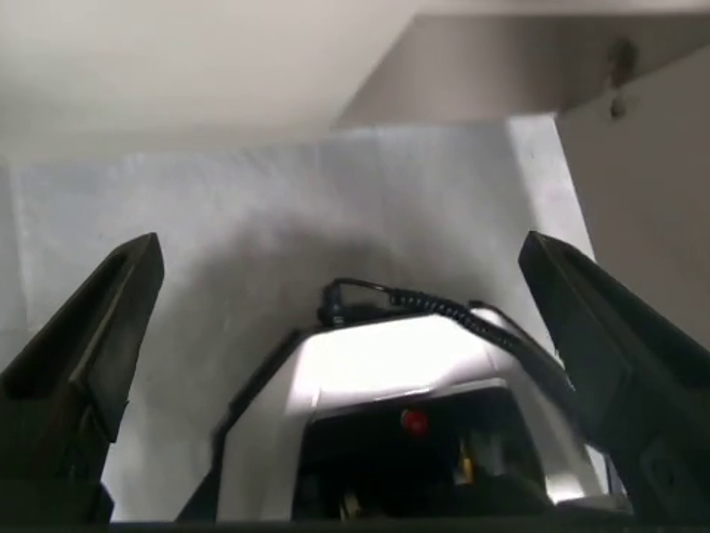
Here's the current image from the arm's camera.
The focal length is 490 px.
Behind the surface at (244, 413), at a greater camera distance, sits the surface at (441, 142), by 30.8 centimetres.
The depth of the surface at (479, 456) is 60.0 centimetres.
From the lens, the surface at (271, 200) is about 75.2 centimetres away.
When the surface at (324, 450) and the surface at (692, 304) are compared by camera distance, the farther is the surface at (692, 304).
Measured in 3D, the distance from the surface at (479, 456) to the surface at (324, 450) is 19.8 centimetres.
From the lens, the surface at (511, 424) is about 60.7 centimetres away.
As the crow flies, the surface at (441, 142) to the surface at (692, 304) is 42.6 centimetres.
